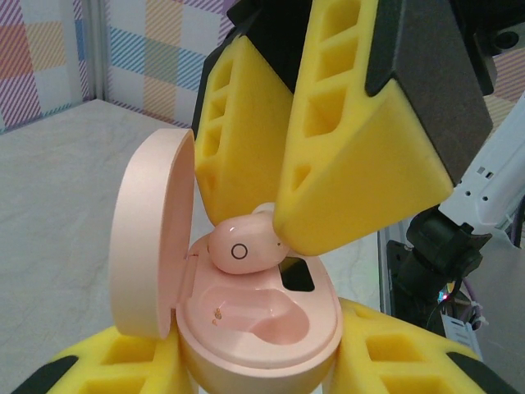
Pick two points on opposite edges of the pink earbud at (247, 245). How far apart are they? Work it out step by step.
Real size ≈ 1.4 cm
Edges: (237, 216), (256, 271)
Size in pixels = √((256 - 237)² + (271 - 216)²) = 58 px
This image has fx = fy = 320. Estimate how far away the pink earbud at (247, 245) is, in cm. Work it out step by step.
Depth = focal length × real size / size in pixels = 320 × 1.4 / 58 = 7.7 cm
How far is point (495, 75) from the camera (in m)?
0.10
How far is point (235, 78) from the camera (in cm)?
9.6
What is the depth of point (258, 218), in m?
0.08
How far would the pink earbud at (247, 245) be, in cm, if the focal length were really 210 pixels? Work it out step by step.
Depth = focal length × real size / size in pixels = 210 × 1.4 / 58 = 5.1 cm
